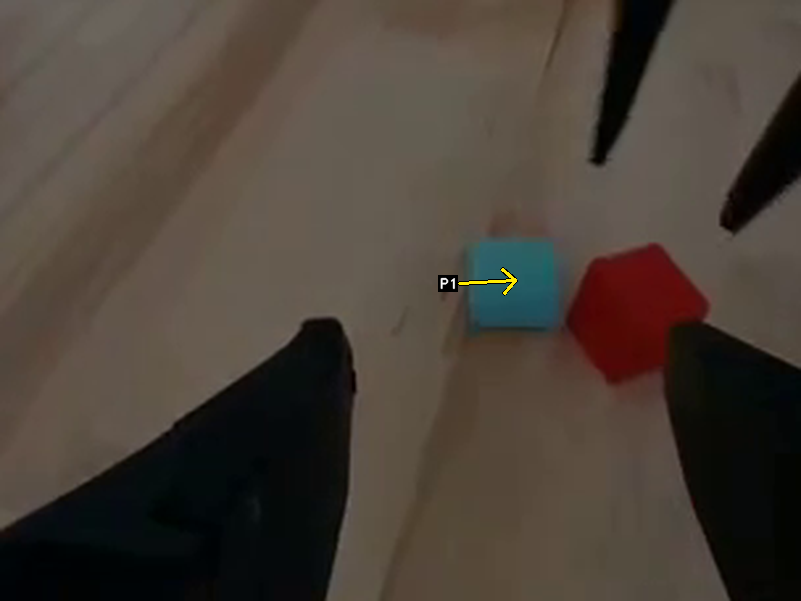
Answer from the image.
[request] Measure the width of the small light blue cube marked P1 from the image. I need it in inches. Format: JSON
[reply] {"result_in": 1.2}
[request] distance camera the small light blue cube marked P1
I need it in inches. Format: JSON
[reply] {"result_in": 11.1}
